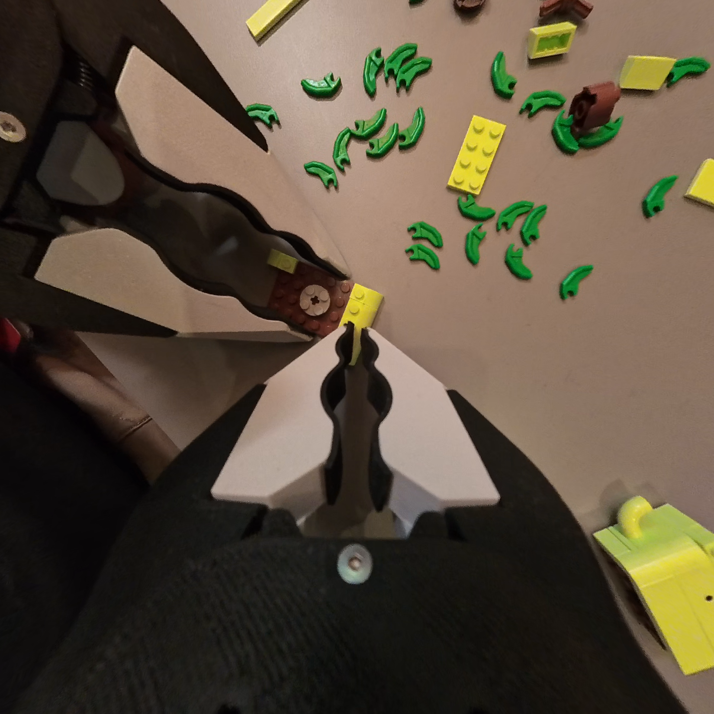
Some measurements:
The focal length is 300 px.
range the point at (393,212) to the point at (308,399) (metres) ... 0.112
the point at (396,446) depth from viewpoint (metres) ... 0.075
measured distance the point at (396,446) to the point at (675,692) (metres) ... 0.258
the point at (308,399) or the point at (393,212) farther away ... point at (393,212)
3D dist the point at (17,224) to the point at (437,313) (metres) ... 0.157
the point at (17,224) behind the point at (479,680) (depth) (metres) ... 0.046
